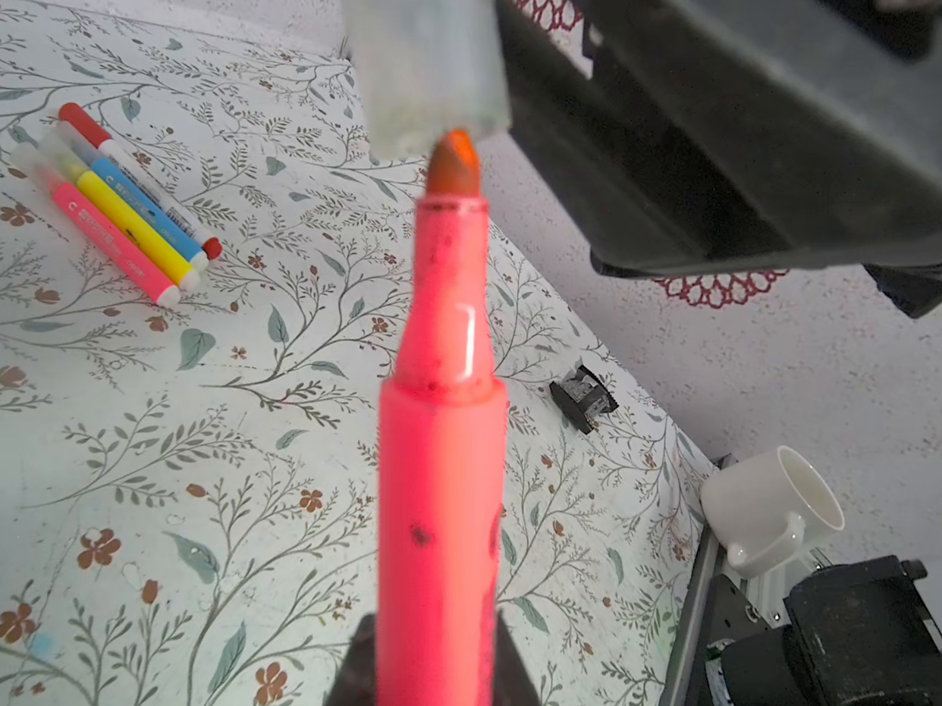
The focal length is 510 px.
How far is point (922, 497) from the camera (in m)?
0.530
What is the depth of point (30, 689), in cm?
19.2
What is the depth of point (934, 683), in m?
0.268
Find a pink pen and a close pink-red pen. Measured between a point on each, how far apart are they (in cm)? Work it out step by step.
Pink pen: at (31, 162), depth ~ 32.1 cm
Close pink-red pen: at (445, 400), depth ~ 5.6 cm
Difference across the image ~ 28.0 cm
Depth difference = 32.1 - 5.6 = 26.5 cm
Distance = sqrt(difference across the image**2 + depth difference**2) = sqrt(28.0**2 + 26.5**2) = 38.6 cm
